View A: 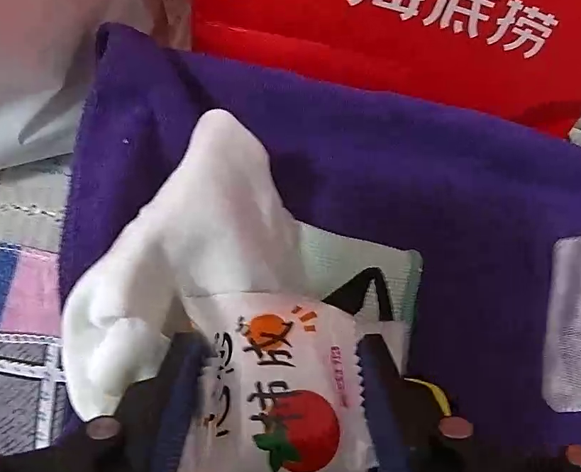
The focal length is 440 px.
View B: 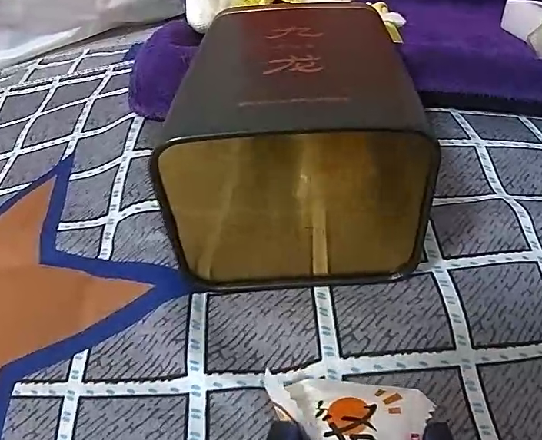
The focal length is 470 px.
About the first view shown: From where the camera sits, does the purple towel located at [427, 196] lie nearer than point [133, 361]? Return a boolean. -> false
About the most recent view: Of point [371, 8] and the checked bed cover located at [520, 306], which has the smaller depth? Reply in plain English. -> It looks like the checked bed cover located at [520, 306] is nearer.
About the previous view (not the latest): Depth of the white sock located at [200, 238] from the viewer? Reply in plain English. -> Depth: 12 cm.
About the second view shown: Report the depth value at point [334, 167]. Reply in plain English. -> Close to 13 cm.
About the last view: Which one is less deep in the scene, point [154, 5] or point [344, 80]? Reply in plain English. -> point [344, 80]
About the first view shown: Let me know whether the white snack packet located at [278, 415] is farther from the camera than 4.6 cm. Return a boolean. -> true
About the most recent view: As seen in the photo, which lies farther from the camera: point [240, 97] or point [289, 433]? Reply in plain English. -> Point [240, 97] sits farther back.
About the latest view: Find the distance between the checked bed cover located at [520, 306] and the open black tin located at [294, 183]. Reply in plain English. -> It comes to 9 cm.
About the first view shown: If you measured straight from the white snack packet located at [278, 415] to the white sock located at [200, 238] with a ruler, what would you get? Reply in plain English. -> ~5 cm
